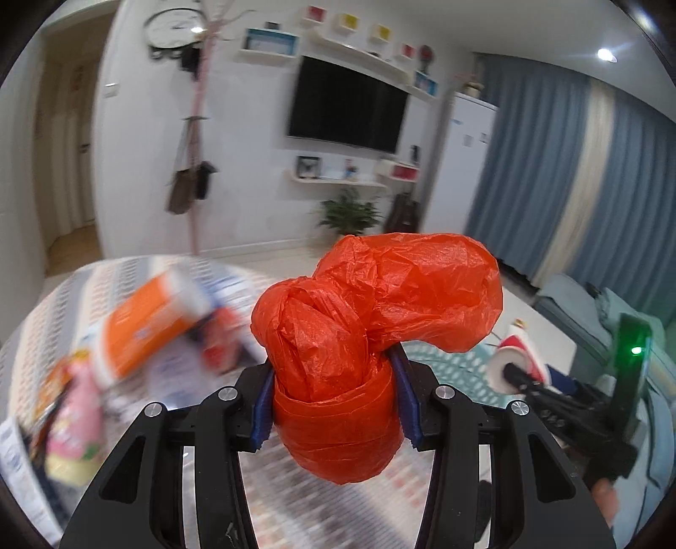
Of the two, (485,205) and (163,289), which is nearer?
(163,289)

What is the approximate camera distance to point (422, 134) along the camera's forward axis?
7.316ft

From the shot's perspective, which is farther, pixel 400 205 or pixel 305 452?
pixel 400 205

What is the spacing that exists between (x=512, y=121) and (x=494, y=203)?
96.5 centimetres

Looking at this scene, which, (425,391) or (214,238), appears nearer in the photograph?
(425,391)

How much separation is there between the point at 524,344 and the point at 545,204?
101.36 inches

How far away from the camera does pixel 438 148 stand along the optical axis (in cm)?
233.4

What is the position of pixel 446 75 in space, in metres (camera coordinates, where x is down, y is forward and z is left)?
(-2.146, 1.926, -1.139)

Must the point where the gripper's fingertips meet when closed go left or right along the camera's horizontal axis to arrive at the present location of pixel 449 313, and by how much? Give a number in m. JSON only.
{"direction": "right", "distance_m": 0.046}

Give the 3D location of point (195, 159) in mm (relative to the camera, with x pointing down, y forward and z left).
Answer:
(-652, 1145, 772)

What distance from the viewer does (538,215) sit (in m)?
1.932

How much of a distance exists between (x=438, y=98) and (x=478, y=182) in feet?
3.246

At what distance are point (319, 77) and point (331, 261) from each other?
1887mm

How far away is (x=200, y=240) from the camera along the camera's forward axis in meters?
1.655

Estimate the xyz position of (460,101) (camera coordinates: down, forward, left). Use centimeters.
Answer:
(-169.7, 184.8, -117.1)

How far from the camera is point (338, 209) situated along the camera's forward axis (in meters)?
1.962

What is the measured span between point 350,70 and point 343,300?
2.056m

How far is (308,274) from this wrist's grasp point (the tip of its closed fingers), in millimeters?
1696

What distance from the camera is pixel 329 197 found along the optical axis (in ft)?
6.786

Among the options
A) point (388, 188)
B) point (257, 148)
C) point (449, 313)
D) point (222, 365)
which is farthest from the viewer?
point (388, 188)

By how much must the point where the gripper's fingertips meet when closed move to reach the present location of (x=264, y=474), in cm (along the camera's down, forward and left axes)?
(11.7, 2.5, 5.8)

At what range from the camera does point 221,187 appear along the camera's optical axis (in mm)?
1544

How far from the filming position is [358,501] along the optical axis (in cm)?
14.8

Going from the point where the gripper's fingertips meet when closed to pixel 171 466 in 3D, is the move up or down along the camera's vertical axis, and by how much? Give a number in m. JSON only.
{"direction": "down", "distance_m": 0.020}

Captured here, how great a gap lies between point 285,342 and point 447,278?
0.221ft

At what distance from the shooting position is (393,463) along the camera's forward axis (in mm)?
179

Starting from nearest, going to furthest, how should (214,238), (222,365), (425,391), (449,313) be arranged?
(425,391)
(449,313)
(222,365)
(214,238)
